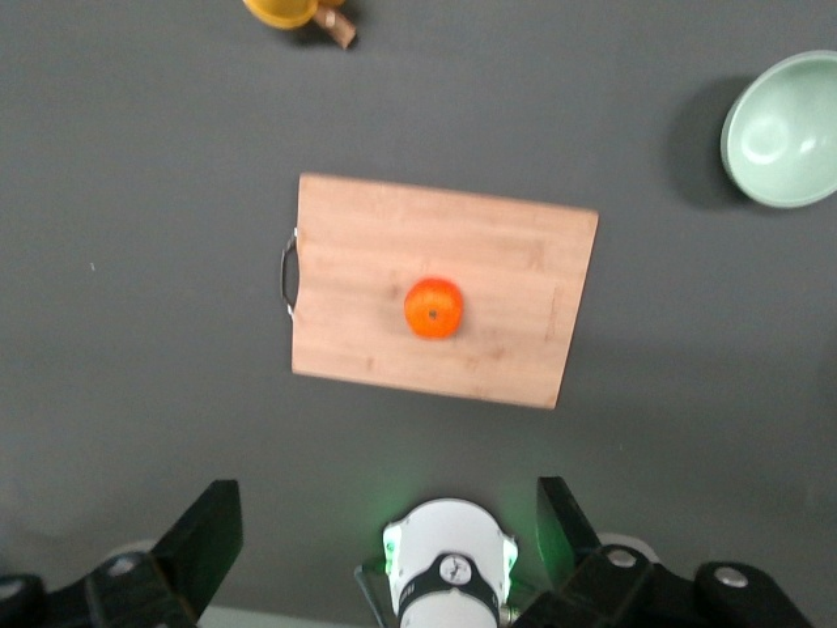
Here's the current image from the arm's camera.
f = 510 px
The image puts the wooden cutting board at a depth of 57.2 centimeters.
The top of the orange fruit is 6.5 centimeters above the tabletop.
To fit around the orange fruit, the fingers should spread 6.1 centimeters.
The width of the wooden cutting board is 32.4 centimeters.
